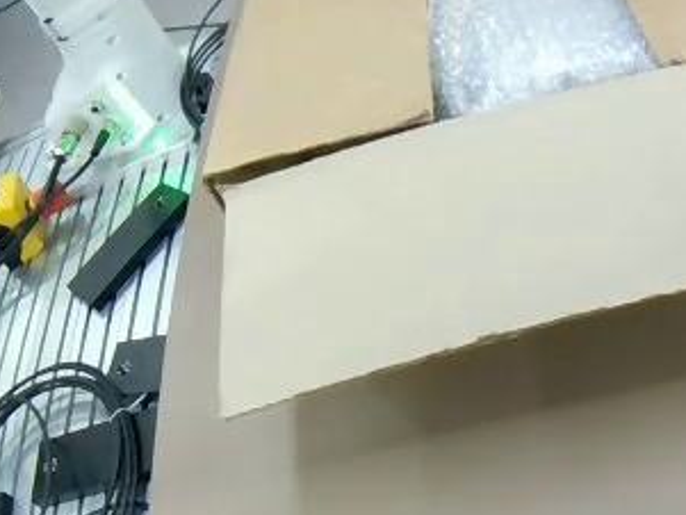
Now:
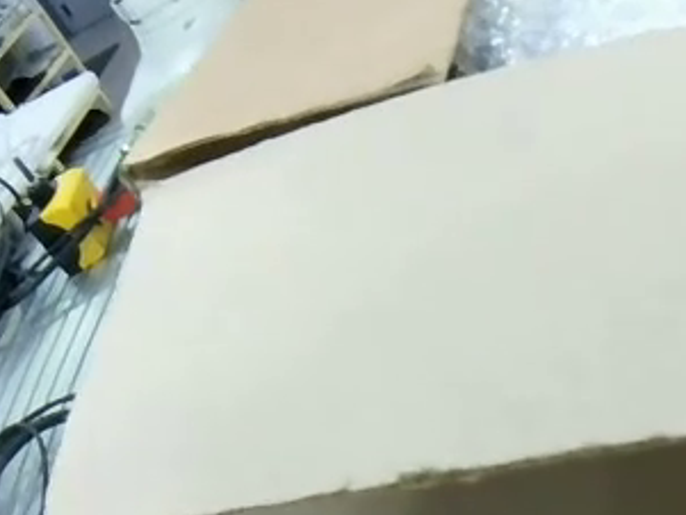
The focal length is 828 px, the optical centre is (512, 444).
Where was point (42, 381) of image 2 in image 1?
[5, 364]
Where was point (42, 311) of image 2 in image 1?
out of view
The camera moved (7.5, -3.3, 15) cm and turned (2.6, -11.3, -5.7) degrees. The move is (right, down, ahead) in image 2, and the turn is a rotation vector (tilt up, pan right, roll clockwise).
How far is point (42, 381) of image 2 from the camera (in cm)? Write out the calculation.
In image 1: (5, 364)
Lens distortion: too large to triangulate
Depth by eye: about 67.8 cm
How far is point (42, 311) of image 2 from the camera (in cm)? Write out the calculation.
In image 1: out of view, so can't triangulate
Depth by eye: about 74.1 cm
